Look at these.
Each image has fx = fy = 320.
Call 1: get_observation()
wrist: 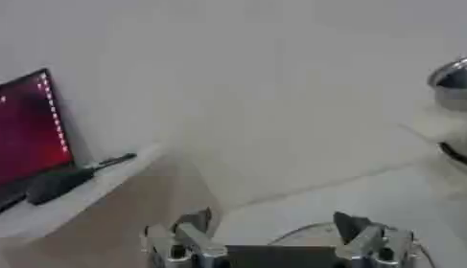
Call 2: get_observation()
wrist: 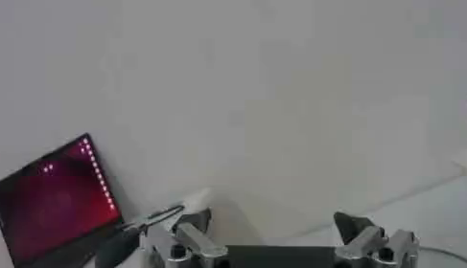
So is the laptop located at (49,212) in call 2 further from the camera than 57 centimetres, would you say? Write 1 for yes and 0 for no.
1
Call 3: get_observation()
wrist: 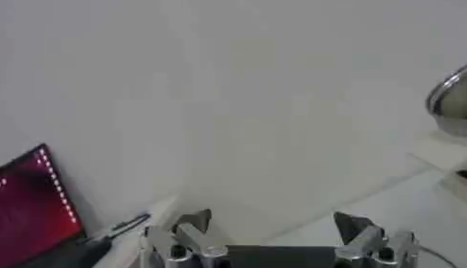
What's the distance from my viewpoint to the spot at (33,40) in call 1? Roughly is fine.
Maybe 80 centimetres.
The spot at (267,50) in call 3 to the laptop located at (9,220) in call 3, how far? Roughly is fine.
That's roughly 74 centimetres.
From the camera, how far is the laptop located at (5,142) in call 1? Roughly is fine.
The laptop located at (5,142) in call 1 sits about 86 centimetres away.
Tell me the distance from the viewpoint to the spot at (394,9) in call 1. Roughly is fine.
Maybe 56 centimetres.
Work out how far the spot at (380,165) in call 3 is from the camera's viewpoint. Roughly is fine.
66 centimetres.
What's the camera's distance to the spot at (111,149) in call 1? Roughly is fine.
I'd estimate 83 centimetres.
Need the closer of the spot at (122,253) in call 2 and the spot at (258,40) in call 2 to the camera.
The spot at (122,253) in call 2 is closer to the camera.
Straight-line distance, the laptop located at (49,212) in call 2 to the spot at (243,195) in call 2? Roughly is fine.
About 53 centimetres apart.
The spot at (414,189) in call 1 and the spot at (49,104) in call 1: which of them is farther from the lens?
The farther one is the spot at (49,104) in call 1.
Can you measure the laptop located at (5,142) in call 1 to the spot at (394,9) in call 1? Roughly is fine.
Best guess: 97 centimetres.
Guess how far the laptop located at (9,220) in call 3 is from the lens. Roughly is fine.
The laptop located at (9,220) in call 3 sits about 81 centimetres away.
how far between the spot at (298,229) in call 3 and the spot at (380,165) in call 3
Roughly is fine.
The distance is about 23 centimetres.
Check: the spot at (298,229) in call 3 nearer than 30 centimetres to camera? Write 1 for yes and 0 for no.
0
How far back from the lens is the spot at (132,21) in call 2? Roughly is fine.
It's 73 centimetres away.
